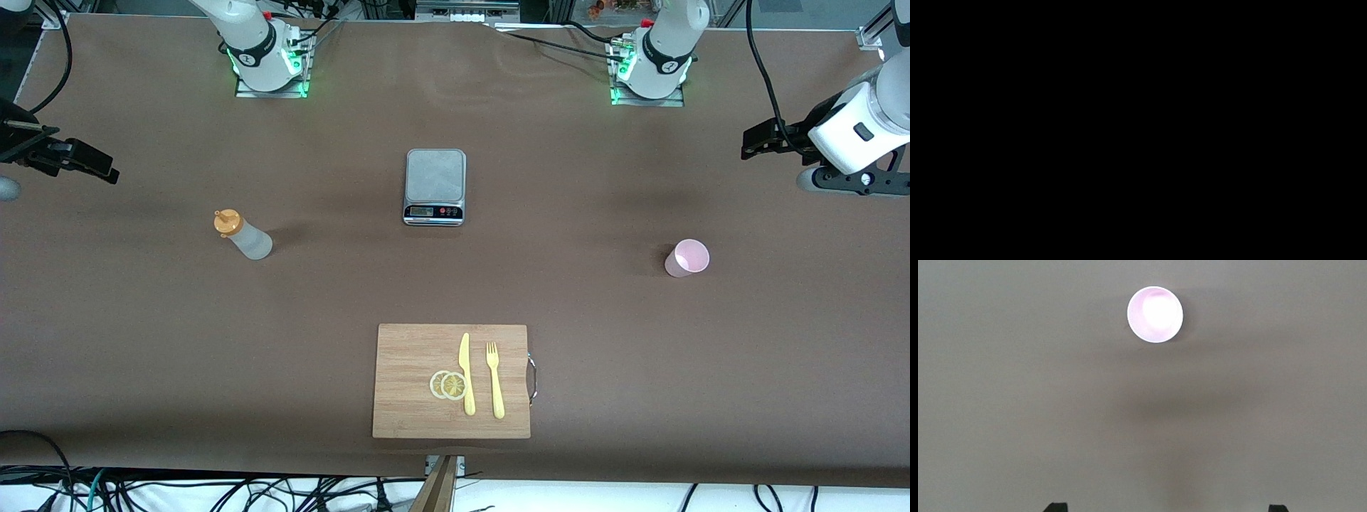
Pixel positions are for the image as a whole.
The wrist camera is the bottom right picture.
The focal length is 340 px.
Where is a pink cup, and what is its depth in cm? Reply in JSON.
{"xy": [1155, 314], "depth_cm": 51.9}
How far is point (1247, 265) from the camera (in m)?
0.52
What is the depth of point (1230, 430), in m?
0.62
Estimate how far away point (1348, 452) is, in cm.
63.7
